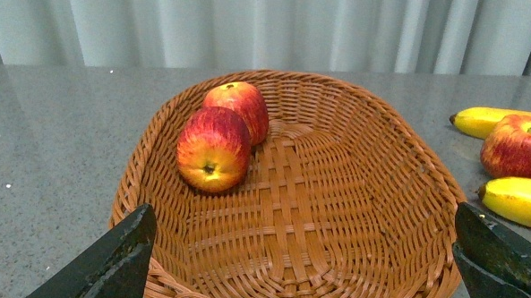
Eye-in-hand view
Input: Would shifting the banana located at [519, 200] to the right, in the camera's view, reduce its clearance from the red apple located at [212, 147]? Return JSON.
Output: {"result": "no"}
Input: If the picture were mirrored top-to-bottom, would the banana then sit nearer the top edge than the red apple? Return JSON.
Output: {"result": "yes"}
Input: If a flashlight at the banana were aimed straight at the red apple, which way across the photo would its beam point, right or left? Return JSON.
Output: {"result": "left"}
